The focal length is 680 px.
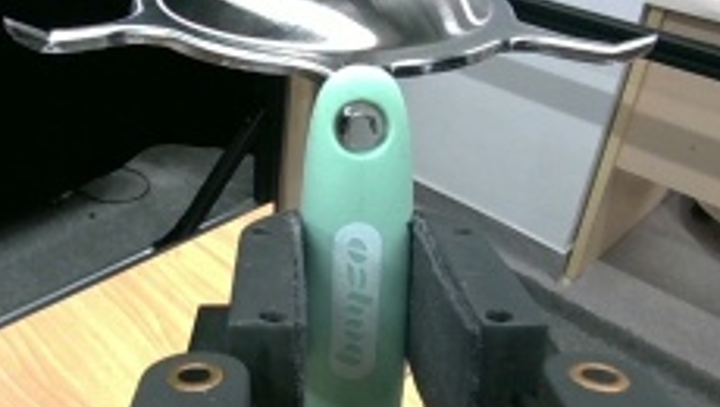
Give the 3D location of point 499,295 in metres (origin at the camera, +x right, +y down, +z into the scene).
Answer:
(0.016, 0.011, 0.081)

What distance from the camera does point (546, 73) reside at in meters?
1.563

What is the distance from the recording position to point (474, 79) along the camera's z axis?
1.694 meters

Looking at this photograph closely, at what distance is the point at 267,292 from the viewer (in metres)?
0.080

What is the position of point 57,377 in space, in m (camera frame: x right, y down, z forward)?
(-0.254, 0.146, 0.545)

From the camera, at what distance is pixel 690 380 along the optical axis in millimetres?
1478

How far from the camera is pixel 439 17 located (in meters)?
0.143

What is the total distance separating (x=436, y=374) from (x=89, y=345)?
559mm

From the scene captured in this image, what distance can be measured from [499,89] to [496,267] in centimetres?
162.2

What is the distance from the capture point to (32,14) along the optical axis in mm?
1431

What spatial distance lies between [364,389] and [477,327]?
4.4 centimetres

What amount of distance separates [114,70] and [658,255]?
1486 mm

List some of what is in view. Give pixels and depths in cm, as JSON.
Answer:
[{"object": "crown hook", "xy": [324, 14], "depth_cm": 13.6}, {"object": "spatula handle", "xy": [358, 320], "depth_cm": 10.6}]

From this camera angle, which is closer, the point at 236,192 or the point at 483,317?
the point at 483,317

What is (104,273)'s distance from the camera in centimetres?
159.3

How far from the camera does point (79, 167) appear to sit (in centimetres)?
170.5

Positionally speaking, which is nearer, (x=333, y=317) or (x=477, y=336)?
(x=477, y=336)

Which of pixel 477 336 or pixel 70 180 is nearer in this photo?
pixel 477 336
